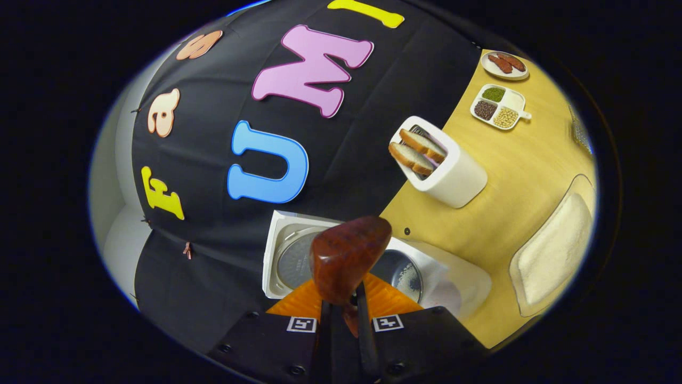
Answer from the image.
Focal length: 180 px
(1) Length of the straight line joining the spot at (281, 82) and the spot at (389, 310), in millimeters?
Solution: My estimate is 595 millimeters.
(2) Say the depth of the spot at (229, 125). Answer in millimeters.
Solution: Maybe 447 millimeters.
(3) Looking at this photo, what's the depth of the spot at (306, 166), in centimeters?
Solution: Close to 58.1 centimeters.
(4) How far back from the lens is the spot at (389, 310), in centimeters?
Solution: It's roughly 7.5 centimeters from the lens.
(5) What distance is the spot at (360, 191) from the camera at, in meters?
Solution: It's 0.674 meters away.
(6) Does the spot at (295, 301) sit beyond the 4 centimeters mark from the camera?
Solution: yes
